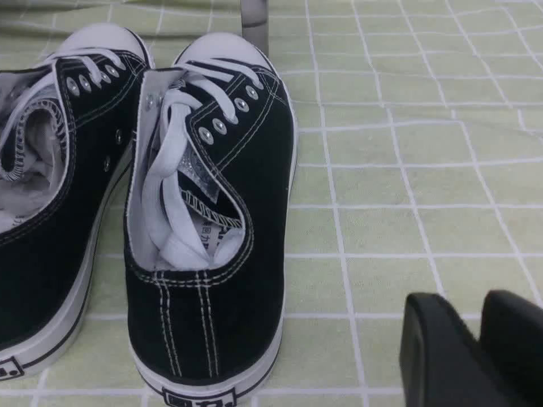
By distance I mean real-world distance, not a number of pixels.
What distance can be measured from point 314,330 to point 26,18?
0.43 meters

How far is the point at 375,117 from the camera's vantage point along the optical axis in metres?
0.38

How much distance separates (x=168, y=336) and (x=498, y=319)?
0.12 meters

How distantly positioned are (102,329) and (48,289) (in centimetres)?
4.0

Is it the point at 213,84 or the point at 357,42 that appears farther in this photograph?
the point at 357,42

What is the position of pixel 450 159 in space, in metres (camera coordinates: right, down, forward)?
(0.120, -0.030, 0.349)

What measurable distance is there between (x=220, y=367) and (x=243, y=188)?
0.09m

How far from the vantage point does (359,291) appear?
0.27 metres

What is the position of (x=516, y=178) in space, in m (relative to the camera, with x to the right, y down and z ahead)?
(0.156, -0.016, 0.334)

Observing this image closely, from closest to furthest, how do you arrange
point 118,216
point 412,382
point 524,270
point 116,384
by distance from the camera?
point 412,382 < point 116,384 < point 524,270 < point 118,216

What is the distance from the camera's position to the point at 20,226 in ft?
0.66

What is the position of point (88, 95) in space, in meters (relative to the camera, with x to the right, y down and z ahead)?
(-0.094, -0.056, 0.264)

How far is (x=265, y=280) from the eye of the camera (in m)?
0.21

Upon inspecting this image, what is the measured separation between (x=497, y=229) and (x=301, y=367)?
148 mm

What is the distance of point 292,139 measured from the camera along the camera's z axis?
0.33 meters

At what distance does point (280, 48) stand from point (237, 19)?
0.231 feet

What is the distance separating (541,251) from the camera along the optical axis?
290 millimetres

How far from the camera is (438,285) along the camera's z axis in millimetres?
271

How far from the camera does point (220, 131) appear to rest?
0.27 metres

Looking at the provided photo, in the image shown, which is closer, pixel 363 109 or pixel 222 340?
pixel 222 340

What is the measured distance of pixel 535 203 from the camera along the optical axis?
0.32 m

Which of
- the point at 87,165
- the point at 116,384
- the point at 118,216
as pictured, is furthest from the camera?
the point at 118,216

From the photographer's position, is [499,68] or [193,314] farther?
[499,68]
